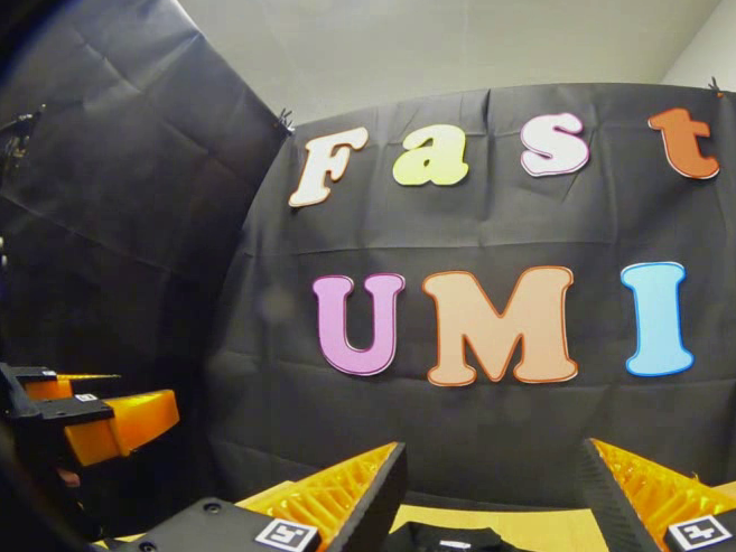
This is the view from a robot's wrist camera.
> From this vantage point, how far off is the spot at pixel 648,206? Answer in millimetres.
The depth is 688 millimetres.
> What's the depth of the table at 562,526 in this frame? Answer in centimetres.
It's 48.5 centimetres away.
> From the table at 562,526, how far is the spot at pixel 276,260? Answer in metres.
roughly 1.131 metres
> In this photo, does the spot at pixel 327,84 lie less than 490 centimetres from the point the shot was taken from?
Yep.
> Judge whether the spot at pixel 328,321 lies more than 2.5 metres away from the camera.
Nope.
